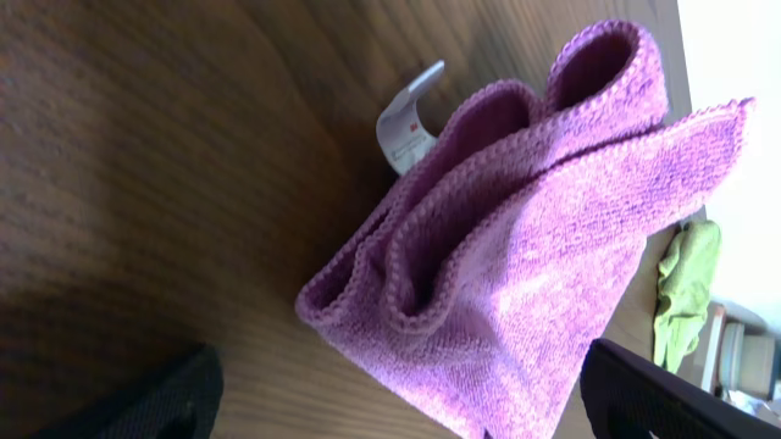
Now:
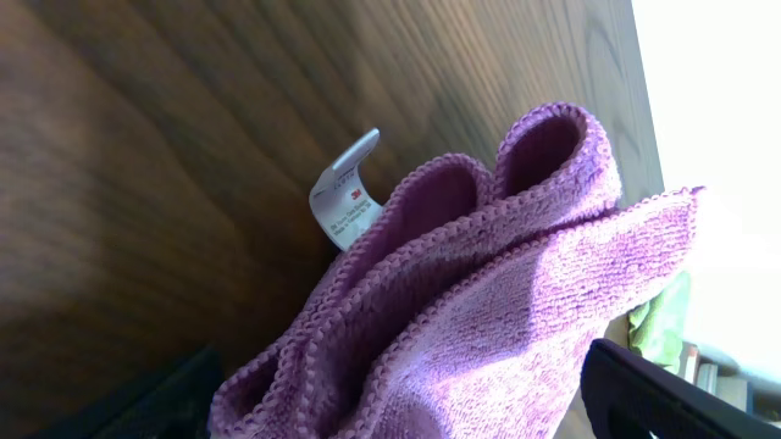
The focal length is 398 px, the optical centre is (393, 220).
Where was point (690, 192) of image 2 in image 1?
[738, 104]
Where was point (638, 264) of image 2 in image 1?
[682, 178]
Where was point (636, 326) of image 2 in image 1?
[665, 275]
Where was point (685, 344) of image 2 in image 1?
[711, 303]
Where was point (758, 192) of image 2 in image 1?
out of view
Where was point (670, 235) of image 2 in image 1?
[715, 150]
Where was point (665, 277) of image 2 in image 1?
[708, 191]
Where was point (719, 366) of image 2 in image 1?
[746, 325]
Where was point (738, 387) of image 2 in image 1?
[766, 344]
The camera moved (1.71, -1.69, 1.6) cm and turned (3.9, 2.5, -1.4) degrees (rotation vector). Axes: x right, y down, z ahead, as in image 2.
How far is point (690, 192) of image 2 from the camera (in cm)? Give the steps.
Match in image 1: (738, 104)
Lens distortion: small
Corrected for the turn = (738, 104) rotated by (-3.9, -2.5, 1.4) degrees = (706, 144)
Shift in y = 144 − 192 = -48 px
Pixels from centre = 144 − 220 = -76 px
Depth = (focal length × move down − pixels from centre × move ahead) / shift = (398 × (-1.69) − (-76) × 1.6) / (-48) = (-672.62 − (-121.6)) / (-48) = -551.02 / (-48) = 11.5 cm
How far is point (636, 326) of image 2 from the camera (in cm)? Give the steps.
Match in image 1: (665, 275)
Lens distortion: small
Corrected for the turn = (665, 275) rotated by (-3.9, -2.5, 1.4) degrees = (642, 307)
Shift in y = 307 − 326 = -19 px
Pixels from centre = 307 − 220 = 87 px
Depth = (focal length × move down − pixels from centre × move ahead) / shift = (398 × (-1.69) − 87 × 1.6) / (-19) = (-672.62 − 139.2) / (-19) = -811.82 / (-19) = 42.7 cm
